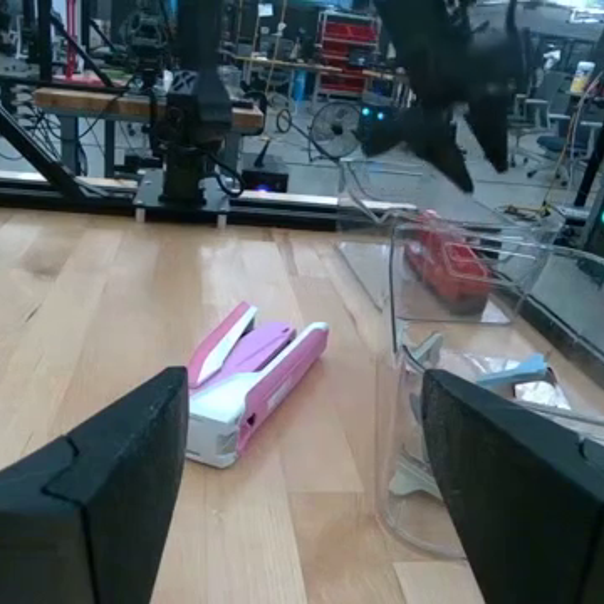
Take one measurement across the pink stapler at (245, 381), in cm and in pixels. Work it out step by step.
Physical span ≈ 6.4 cm
Opposite edges: (201, 346), (276, 406)
Span in pixels = √((276 - 201)² + (406 - 346)²) = 96 px
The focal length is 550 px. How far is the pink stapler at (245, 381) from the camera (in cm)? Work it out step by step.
Depth = focal length × physical span / span in pixels = 550 × 6.4 / 96 = 36.7 cm
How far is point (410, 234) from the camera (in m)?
0.482
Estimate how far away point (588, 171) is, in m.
3.750
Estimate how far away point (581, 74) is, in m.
3.719
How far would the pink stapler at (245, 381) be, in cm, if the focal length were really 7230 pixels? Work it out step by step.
Depth = focal length × physical span / span in pixels = 7230 × 6.4 / 96 = 482.0 cm
